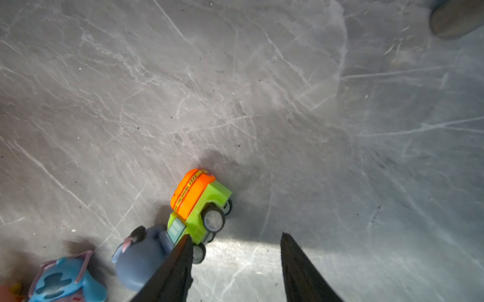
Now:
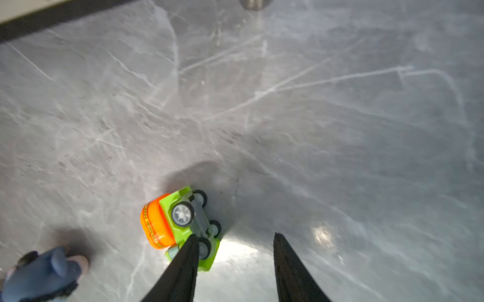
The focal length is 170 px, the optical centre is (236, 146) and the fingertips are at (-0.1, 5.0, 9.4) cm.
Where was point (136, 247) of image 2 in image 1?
[246, 247]
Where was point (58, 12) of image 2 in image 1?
out of view
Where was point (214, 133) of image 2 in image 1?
[366, 152]
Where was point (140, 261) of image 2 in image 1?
[247, 263]
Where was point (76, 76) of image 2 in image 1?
[218, 47]
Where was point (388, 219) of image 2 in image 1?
out of view
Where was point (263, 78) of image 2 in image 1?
[435, 112]
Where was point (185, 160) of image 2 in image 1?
[326, 171]
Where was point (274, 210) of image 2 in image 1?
[411, 247]
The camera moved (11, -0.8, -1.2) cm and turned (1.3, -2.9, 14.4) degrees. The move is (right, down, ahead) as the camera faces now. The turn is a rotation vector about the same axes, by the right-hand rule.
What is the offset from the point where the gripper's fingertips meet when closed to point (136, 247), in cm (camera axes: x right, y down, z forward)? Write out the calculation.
Match in image 1: (246, 247)
Lens distortion: small
Corrected for the turn = (246, 247) rotated by (-1.3, 2.9, -14.4) degrees = (281, 246)
Parallax in x = 281 - 136 = 145 px
Pixels from centre = 281 - 236 = 45 px
Depth = (focal length · move right - pixels from centre · move ahead) / parallax = (170 · 11 - 45 · (-1.2)) / 145 = (1870 - (-54)) / 145 = 1924 / 145 = 13.3 cm
Right of the camera ≈ -7.9 cm
Down from the camera ≈ 7.5 cm
From the fingertips = (right, down, depth) - fingertips = (-7.9, 7.5, 13.3) - (-0.1, 5.0, 9.4) = (-7.8, 2.5, 3.9) cm
If I closed now, would that point be between the fingertips? no
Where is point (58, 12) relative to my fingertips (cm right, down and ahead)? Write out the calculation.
Match in image 1: out of view, so can't triangulate
Depth ≈ 14.3 cm
Right of the camera ≈ -15.1 cm
Down from the camera ≈ -10.6 cm
From the fingertips = (right, down, depth) - fingertips = (-15.1, -10.6, 14.3) - (-0.1, 5.0, 9.4) = (-15.0, -15.6, 4.9) cm
If I closed now, would that point be between the fingertips? no
